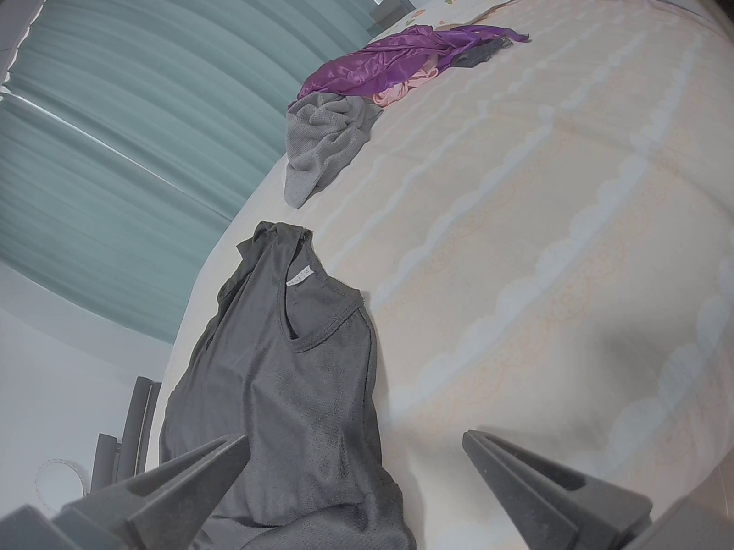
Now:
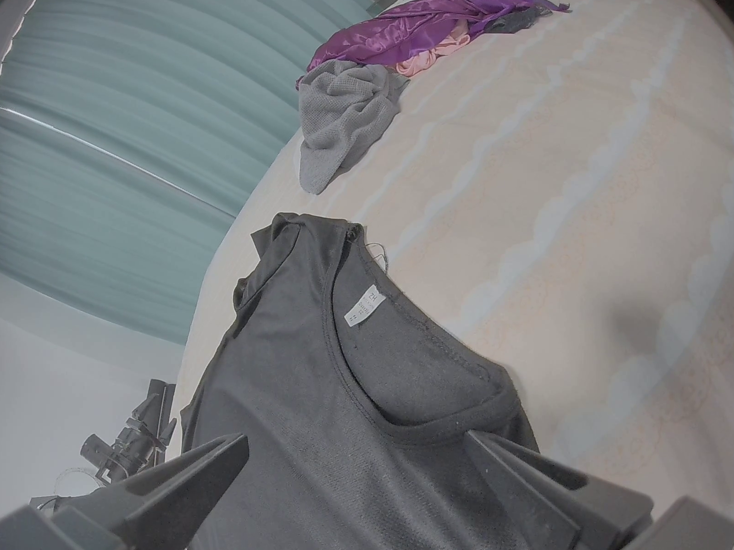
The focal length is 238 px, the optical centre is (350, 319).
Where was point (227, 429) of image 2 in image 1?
[207, 403]
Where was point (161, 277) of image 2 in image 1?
[154, 275]
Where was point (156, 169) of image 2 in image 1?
[157, 171]
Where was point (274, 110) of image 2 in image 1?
[273, 122]
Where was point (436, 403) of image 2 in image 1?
[345, 357]
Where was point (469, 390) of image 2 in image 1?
[366, 347]
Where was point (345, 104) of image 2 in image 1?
[322, 133]
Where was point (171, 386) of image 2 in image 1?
[157, 385]
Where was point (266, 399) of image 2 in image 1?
[240, 372]
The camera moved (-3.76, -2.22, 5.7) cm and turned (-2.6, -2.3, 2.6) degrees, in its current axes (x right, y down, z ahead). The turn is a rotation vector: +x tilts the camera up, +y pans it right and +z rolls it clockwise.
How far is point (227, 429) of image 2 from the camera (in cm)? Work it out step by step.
Match in image 1: (207, 403)
Lens distortion: too large to triangulate
Depth by eye ~ 27.8 cm
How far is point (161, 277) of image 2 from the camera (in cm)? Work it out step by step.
Match in image 1: (154, 275)
Lens distortion: too large to triangulate
Depth by eye ~ 164.7 cm
